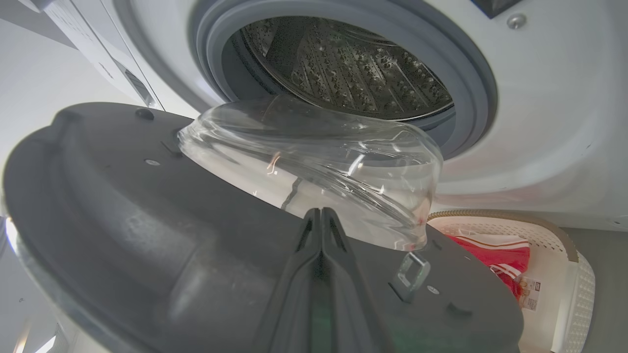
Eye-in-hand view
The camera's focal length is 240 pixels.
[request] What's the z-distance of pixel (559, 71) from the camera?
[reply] Roughly 13.9 centimetres.
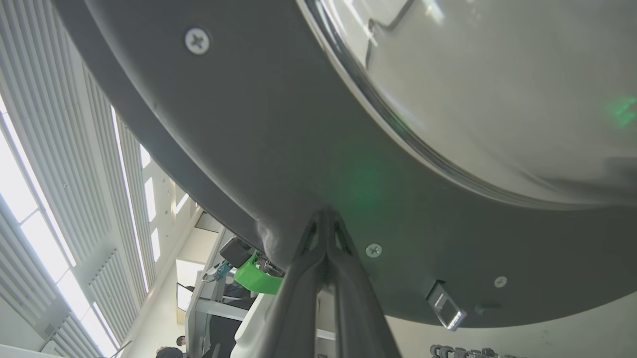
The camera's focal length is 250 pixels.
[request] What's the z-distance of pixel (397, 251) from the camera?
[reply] Roughly 11.9 centimetres.
